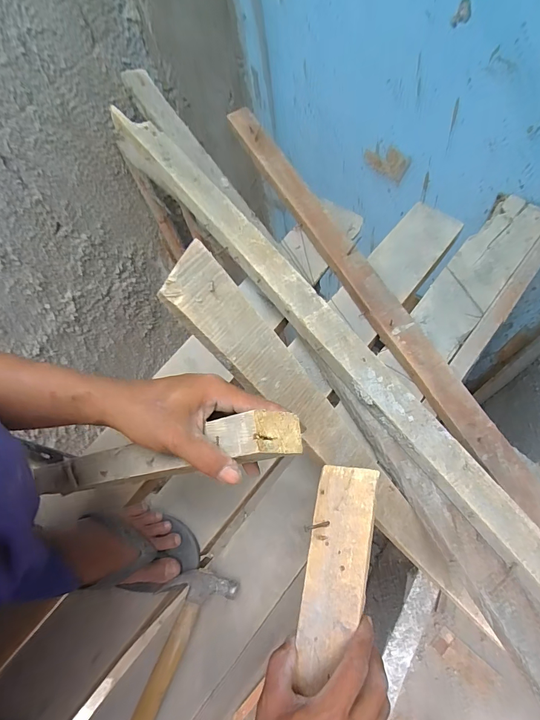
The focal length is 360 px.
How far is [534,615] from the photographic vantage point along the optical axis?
364mm

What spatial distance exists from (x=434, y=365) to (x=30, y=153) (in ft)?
2.884

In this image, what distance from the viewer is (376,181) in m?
1.232

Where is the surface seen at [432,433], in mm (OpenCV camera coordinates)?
(228, 107, 464)

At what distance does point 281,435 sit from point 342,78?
118.2 centimetres

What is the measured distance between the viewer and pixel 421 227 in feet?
2.439

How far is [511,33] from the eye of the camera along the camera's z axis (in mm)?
834

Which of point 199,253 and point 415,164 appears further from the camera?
point 415,164

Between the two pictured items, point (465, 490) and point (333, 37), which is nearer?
point (465, 490)

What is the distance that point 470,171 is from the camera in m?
1.056

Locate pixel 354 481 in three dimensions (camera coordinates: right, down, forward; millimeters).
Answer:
(85, 123, 329)

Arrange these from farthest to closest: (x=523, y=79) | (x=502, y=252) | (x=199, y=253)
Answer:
(x=523, y=79) > (x=502, y=252) > (x=199, y=253)

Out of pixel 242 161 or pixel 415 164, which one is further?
pixel 242 161

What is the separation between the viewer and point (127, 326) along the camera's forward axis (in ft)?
4.128

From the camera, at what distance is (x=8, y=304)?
0.935 m

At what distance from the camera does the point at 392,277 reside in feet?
2.272

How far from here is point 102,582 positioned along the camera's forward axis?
44.8cm

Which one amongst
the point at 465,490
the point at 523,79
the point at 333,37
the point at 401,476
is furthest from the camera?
the point at 333,37

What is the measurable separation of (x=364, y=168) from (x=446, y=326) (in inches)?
31.25

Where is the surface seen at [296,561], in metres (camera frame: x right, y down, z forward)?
(0.041, 0.293, 0.470)

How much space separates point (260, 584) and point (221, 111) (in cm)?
119.8

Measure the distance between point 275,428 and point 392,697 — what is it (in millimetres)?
1336

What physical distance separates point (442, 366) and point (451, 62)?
78.5cm
